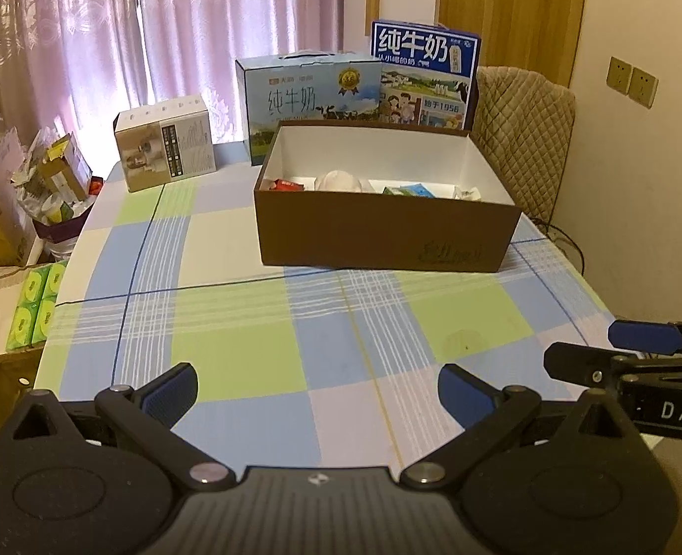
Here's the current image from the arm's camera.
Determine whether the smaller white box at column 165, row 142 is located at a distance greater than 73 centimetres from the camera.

No.

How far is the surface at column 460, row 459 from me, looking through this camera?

Approximately 6.4 centimetres.

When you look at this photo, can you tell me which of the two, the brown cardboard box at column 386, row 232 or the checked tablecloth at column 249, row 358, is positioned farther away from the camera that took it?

The brown cardboard box.

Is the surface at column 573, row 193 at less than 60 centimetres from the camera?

No.

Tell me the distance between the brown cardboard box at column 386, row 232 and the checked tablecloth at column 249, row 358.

Approximately 22.2 centimetres.

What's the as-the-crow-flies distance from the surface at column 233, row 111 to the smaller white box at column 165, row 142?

Approximately 102.7 centimetres.

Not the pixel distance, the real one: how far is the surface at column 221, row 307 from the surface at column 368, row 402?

Approximately 21.2 centimetres.

